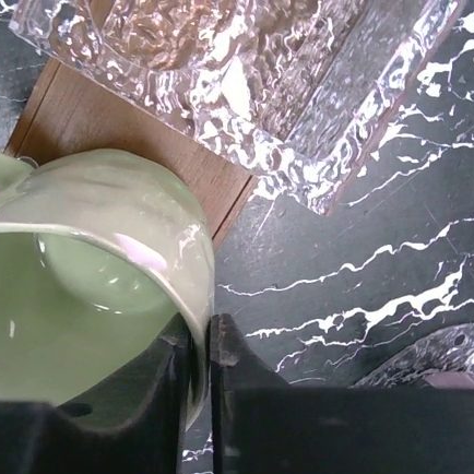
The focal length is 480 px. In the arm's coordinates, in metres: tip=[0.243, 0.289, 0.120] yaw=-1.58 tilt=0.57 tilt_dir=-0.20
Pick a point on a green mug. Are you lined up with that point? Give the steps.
Green mug: at (48, 281)
Spot straight below the gripper: (199, 322)
Error right in the image ≈ -0.055 m
Error up in the image ≈ 0.001 m
Image right, in the arm's axes = (cos(yaw), sin(yaw)) = (cos(-1.58), sin(-1.58)) = (-0.009, -1.000)
Image up, in the arm's axes = (-sin(yaw), cos(yaw)) = (1.000, -0.009)
Move = error right · image right + error up · image up = -0.055 · (-0.009, -1.000) + 0.001 · (1.000, -0.009) = (0.001, 0.055) m
Target = tip + move = (0.243, 0.289) + (0.001, 0.055) = (0.244, 0.344) m
Distance to move = √(0.001² + 0.055²) = 0.055 m
Lined up (within 0.02 m)? 0.055 ≥ 0.02, so no
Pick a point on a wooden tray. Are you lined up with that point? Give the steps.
Wooden tray: at (78, 119)
Spot straight below the gripper: (199, 322)
Error right in the image ≈ -0.044 m
Error up in the image ≈ 0.061 m
Image right, in the arm's axes = (cos(yaw), sin(yaw)) = (cos(-1.58), sin(-1.58)) = (-0.009, -1.000)
Image up, in the arm's axes = (-sin(yaw), cos(yaw)) = (1.000, -0.009)
Move = error right · image right + error up · image up = -0.044 · (-0.009, -1.000) + 0.061 · (1.000, -0.009) = (0.061, 0.043) m
Target = tip + move = (0.243, 0.289) + (0.061, 0.043) = (0.304, 0.332) m
Distance to move = √(0.061² + 0.043²) = 0.075 m
Lined up (within 0.02 m)? 0.075 ≥ 0.02, so no
